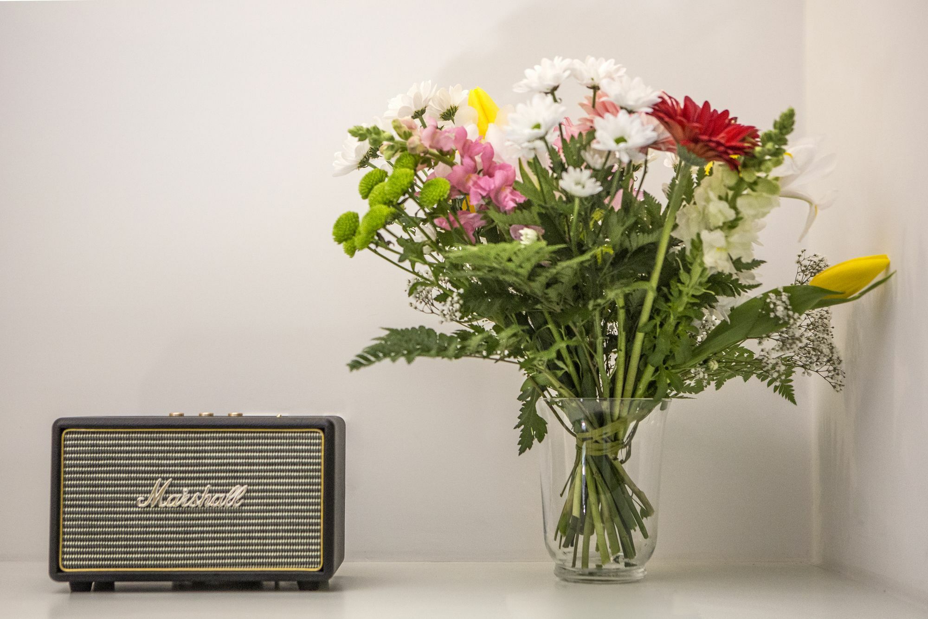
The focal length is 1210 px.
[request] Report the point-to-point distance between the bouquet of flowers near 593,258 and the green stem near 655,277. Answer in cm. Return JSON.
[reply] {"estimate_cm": 5.9}
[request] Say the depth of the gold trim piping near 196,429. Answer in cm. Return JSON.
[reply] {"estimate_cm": 113.1}
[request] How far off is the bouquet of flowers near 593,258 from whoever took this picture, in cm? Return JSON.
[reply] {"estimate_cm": 107.8}
